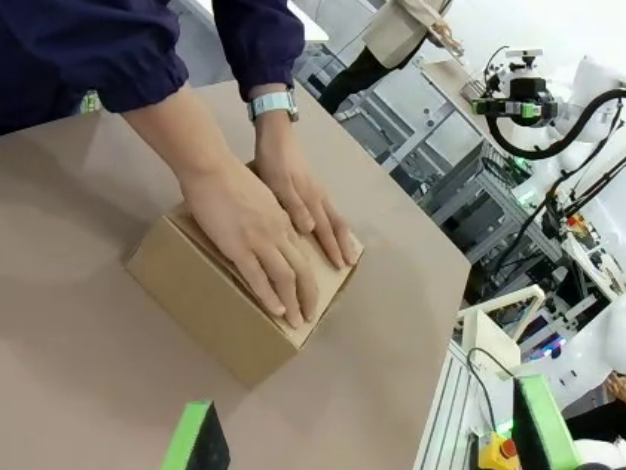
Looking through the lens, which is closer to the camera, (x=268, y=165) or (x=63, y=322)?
(x=63, y=322)

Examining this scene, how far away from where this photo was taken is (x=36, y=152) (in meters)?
0.532

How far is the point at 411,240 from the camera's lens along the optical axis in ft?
3.349

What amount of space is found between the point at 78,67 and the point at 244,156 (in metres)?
0.413

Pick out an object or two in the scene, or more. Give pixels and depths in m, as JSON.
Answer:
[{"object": "box", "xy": [216, 314], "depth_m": 0.516}]

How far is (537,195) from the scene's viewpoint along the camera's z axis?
2457 millimetres

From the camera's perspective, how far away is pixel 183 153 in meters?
0.459

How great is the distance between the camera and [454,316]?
0.933 metres

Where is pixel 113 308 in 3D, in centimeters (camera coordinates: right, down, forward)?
(-18.9, 6.8, 48.4)

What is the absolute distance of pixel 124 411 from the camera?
0.424 meters

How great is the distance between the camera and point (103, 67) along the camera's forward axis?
0.403m

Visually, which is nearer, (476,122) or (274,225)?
(274,225)

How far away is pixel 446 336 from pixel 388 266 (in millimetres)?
153

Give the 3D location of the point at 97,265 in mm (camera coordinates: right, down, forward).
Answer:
(-212, 29, 502)

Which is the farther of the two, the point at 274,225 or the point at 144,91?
the point at 274,225

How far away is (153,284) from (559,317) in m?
2.676

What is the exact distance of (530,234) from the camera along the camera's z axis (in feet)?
7.995

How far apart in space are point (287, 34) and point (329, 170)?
343mm
